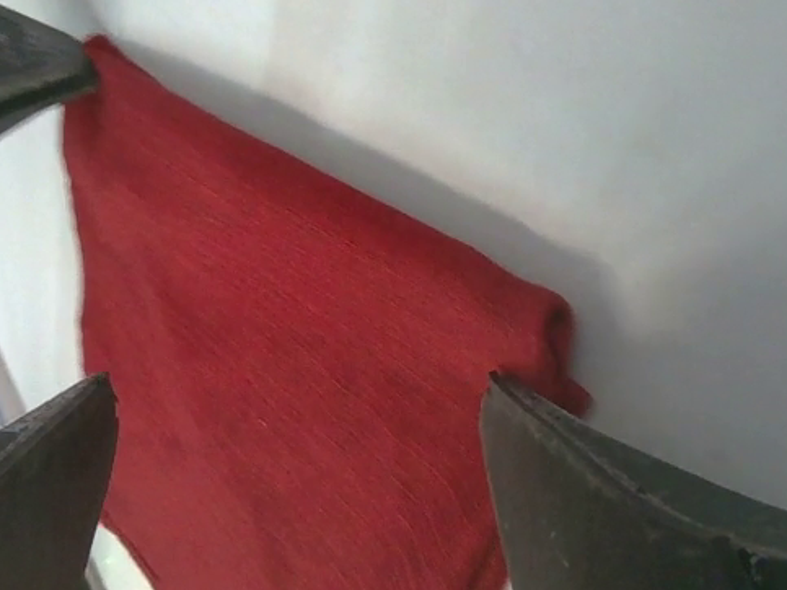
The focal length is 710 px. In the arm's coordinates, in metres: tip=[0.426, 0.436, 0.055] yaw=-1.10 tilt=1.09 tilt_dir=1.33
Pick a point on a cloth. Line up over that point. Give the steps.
Cloth: at (302, 330)
Spot straight below the gripper: (406, 358)
Error right in the image ≈ -0.042 m
Error up in the image ≈ -0.005 m (measured in the arm's xy plane; from this camera angle, the point appears above the landing spot)
Image right, in the arm's axes = (cos(yaw), sin(yaw)) = (cos(-1.10), sin(-1.10)) = (0.454, -0.891)
Image up, in the arm's axes = (-sin(yaw), cos(yaw)) = (0.891, 0.454)
Move = error right · image right + error up · image up = -0.042 · (0.454, -0.891) + (-0.005) · (0.891, 0.454) = (-0.024, 0.035) m
Goal = tip + move = (0.426, 0.436) + (-0.024, 0.035) = (0.402, 0.471) m
Length of the move = √((-0.024)² + 0.035²) = 0.042 m
Lined up already (within 0.02 m)? 0.042 ≥ 0.02, so no
